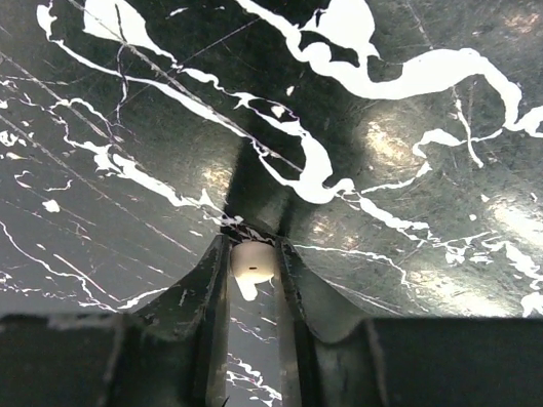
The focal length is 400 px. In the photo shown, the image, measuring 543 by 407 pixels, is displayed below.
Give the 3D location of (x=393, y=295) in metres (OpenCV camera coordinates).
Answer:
(0.049, 0.037, 0.163)

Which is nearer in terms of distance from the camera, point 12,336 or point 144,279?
point 12,336

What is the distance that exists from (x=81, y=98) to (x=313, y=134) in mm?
73

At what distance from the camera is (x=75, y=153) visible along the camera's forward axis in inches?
5.32

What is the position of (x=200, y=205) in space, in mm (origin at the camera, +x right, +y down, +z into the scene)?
(-25, 1, 144)

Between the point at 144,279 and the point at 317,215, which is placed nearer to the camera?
the point at 317,215

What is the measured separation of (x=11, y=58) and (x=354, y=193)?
11.4cm

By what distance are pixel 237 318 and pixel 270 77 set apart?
0.11m

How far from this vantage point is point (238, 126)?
0.12 m

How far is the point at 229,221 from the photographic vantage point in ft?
0.48

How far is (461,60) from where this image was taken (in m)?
0.10

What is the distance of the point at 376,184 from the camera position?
0.13 m

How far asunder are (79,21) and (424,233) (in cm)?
12.7

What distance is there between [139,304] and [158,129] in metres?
0.10

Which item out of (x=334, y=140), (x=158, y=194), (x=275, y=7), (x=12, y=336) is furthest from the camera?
(x=158, y=194)

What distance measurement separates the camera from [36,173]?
0.467 feet

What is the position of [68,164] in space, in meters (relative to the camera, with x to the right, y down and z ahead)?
(-0.071, -0.014, 0.138)

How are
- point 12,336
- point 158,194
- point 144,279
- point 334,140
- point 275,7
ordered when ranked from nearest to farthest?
point 12,336 < point 275,7 < point 334,140 < point 158,194 < point 144,279

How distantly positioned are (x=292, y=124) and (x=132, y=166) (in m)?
0.06

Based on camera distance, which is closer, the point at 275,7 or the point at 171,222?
the point at 275,7

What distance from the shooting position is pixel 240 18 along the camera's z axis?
0.338 feet

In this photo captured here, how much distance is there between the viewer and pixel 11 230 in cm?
16.2

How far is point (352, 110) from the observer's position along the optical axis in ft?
0.38
